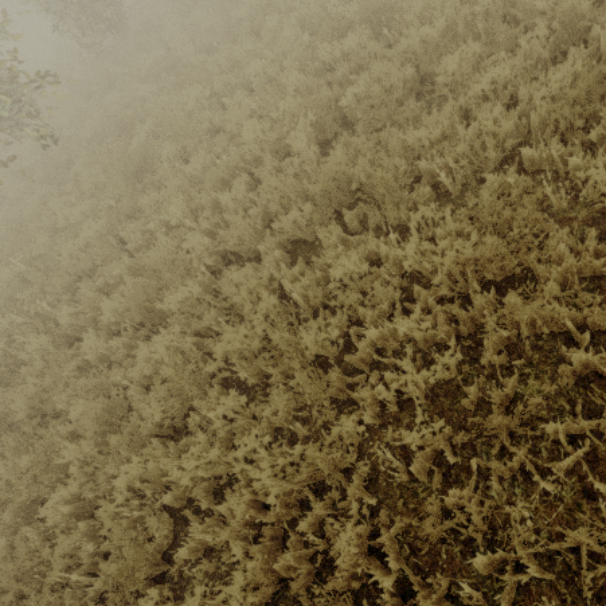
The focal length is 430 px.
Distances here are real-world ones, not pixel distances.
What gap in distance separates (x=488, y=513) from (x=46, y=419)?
21.8 feet

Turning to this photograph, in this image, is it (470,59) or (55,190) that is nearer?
(470,59)

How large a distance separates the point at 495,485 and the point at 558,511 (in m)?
0.46

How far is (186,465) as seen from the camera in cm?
425

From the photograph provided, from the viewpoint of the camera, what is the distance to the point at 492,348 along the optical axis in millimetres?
3704

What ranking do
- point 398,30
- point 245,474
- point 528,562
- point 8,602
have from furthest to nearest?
point 398,30 > point 8,602 > point 245,474 > point 528,562

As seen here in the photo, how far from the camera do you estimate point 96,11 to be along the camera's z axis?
42.9ft

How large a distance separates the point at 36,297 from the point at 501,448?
27.5 feet

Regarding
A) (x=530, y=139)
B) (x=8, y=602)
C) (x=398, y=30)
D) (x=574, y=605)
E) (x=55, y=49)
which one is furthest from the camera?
(x=55, y=49)

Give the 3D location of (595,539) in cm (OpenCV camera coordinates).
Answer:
(197, 159, 263)

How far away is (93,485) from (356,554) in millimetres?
3600

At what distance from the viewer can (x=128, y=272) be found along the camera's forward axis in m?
7.49

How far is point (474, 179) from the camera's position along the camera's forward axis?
4.89 m

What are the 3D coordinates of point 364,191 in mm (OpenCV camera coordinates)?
(822, -1423, 5495)

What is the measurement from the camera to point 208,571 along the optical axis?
430cm

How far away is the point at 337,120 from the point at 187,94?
4.19m

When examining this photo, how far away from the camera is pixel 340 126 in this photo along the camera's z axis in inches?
269

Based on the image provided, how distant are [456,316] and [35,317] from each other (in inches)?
288

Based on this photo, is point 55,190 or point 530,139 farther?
point 55,190

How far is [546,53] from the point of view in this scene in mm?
4813

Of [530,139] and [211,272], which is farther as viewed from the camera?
[211,272]

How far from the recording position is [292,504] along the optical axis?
158 inches

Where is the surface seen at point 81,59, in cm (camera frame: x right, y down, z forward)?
(-651, -726, 1400)
